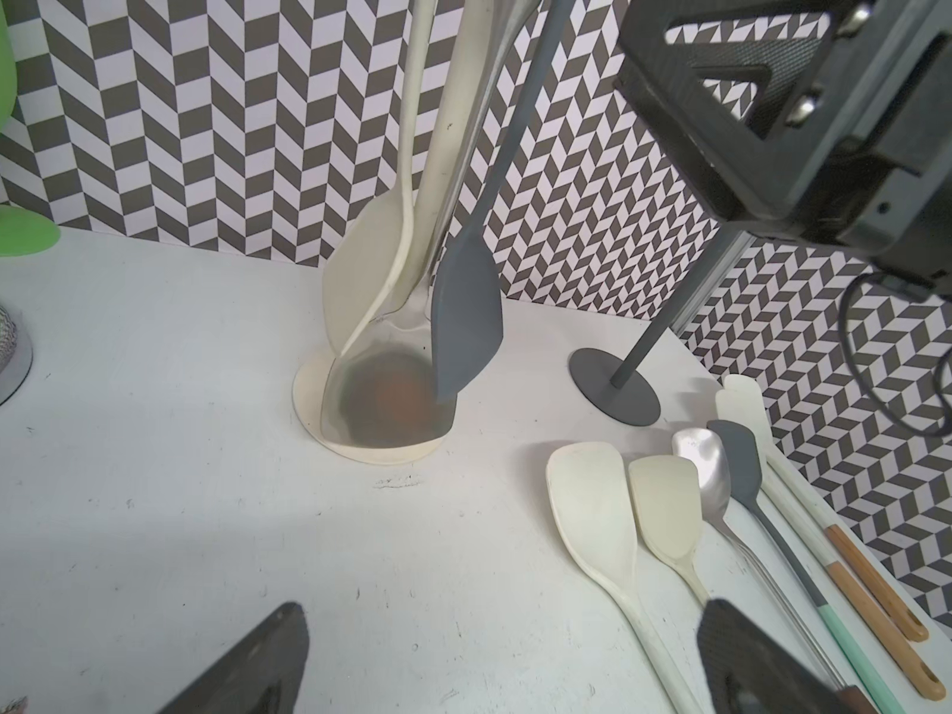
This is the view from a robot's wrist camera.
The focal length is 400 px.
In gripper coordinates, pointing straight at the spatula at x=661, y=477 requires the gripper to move down.
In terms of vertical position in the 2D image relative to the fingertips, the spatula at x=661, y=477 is further up.
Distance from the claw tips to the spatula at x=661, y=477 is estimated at 13.4 inches.
